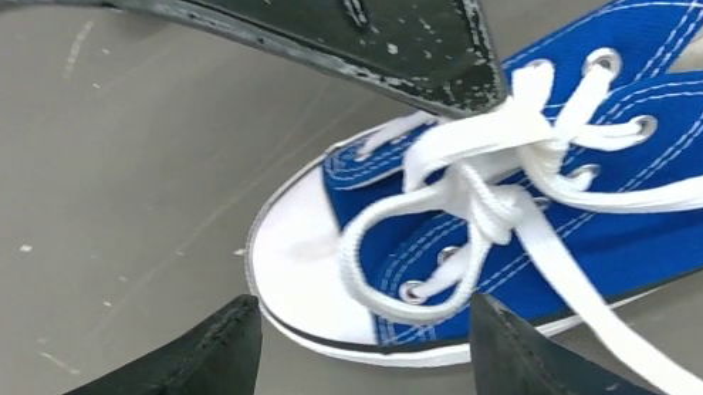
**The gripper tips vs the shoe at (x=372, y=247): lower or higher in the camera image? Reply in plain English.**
In the camera image, the gripper tips appear lower than the shoe at (x=372, y=247).

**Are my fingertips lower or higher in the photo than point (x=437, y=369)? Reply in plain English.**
In the photo, the fingertips appear higher than point (x=437, y=369).

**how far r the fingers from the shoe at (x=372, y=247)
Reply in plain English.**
The separation between the fingertips and the shoe at (x=372, y=247) measures 47 millimetres.

